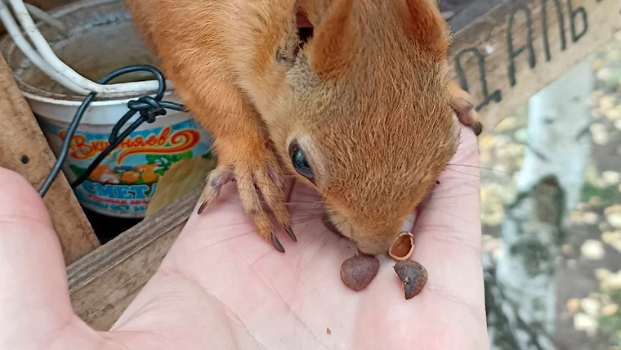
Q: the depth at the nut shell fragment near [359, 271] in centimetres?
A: 23.0
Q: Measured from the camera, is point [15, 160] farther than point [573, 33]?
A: nope
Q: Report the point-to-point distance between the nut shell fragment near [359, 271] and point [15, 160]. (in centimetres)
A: 12.1
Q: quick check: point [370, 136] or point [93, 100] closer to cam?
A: point [370, 136]
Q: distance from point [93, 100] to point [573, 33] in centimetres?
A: 18.7
